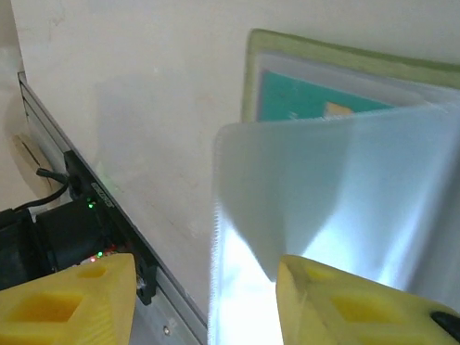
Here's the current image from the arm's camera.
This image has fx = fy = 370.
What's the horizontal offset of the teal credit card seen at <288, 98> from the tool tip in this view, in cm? 2.9 cm to the right
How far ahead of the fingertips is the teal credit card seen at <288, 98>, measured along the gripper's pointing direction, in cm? 5.4 cm
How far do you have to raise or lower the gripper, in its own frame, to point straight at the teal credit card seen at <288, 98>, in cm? 2.7 cm up
